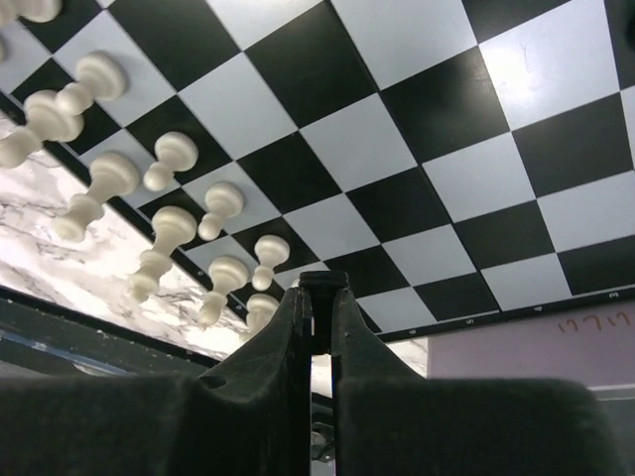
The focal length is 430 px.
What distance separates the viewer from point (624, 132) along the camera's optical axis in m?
0.13

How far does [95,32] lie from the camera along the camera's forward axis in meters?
0.14

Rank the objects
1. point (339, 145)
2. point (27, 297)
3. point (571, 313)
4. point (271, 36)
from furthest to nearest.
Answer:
point (27, 297)
point (571, 313)
point (339, 145)
point (271, 36)

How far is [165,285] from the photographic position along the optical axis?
0.28 meters

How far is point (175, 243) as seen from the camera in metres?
0.19

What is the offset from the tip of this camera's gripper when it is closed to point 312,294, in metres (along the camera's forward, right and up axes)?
(-0.012, -0.005, 0.002)

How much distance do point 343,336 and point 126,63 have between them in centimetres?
12.1

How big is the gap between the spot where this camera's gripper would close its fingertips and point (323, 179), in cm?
4.7

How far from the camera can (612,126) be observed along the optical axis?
0.424 ft

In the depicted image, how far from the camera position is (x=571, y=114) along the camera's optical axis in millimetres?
129

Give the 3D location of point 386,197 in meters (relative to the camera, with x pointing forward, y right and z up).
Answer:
(0.169, 0.027, 0.016)

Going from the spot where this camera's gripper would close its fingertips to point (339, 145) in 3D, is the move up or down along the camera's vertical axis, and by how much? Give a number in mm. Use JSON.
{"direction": "up", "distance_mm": 53}

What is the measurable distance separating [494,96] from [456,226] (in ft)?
0.19

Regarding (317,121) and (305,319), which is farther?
(317,121)

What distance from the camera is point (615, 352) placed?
180 millimetres

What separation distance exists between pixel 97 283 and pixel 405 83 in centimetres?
24.7

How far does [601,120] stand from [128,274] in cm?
26.2

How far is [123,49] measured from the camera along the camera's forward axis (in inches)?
5.76

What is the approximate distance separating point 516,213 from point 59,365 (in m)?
0.41

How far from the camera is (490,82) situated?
12.8cm

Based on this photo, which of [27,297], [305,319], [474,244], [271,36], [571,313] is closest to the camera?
[305,319]

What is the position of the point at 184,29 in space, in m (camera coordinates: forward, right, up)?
(0.137, -0.042, 0.065)

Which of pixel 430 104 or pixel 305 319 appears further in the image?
pixel 430 104

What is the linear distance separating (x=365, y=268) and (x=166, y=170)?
0.317 ft

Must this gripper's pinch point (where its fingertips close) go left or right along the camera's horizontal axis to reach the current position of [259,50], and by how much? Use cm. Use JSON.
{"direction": "left", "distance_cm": 2.1}

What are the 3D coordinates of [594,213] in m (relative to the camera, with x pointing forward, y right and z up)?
(0.154, 0.103, 0.009)
